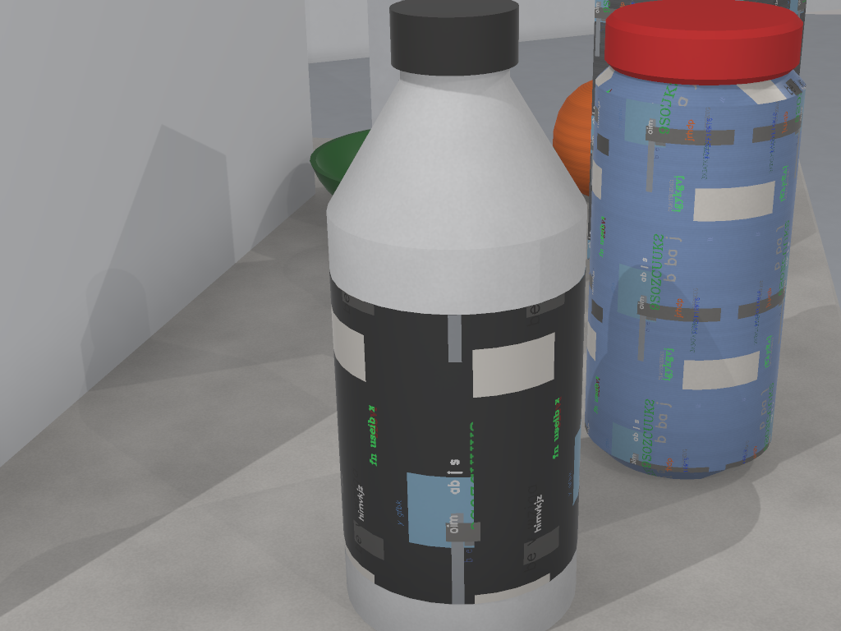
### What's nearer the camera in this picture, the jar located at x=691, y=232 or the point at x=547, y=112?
jar located at x=691, y=232

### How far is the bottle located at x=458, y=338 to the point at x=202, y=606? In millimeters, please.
115

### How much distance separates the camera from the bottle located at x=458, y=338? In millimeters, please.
292

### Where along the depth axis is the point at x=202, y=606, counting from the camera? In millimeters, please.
347

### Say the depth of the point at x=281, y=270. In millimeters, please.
581

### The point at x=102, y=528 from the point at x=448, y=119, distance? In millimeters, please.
178

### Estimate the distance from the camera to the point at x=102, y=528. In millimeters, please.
385

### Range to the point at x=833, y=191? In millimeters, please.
2786

